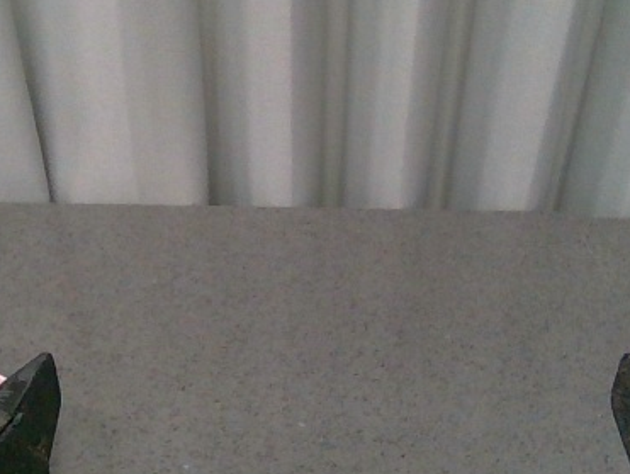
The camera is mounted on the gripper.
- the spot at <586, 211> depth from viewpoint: 0.78 meters
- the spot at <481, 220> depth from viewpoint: 0.73 meters
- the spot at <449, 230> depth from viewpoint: 0.71 meters
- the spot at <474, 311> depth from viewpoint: 0.59 meters
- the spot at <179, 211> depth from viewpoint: 0.72 meters
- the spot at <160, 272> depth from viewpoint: 0.62 meters
